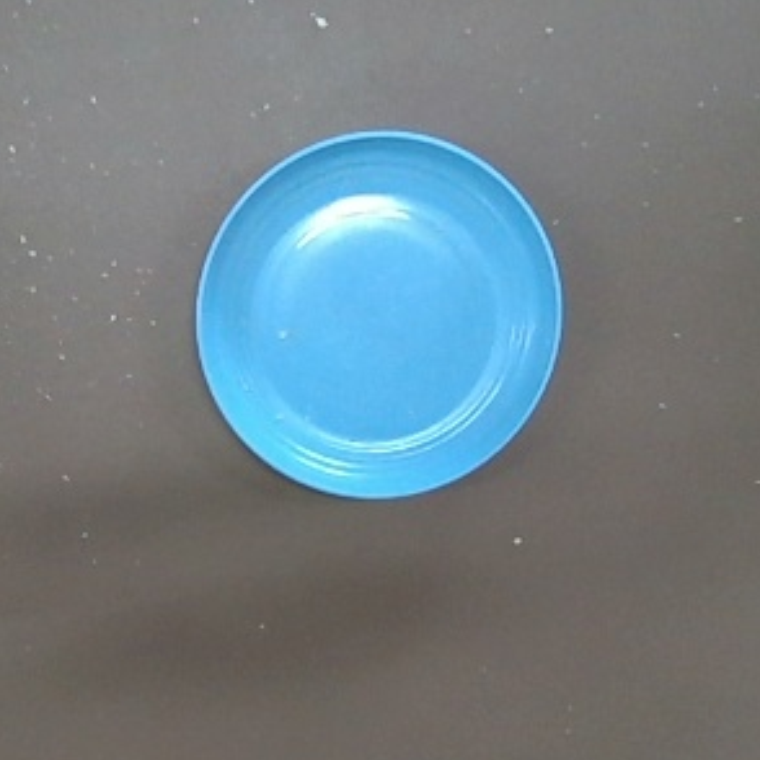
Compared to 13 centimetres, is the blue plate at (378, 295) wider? Yep.
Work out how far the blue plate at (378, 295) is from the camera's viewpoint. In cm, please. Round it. 55 centimetres.
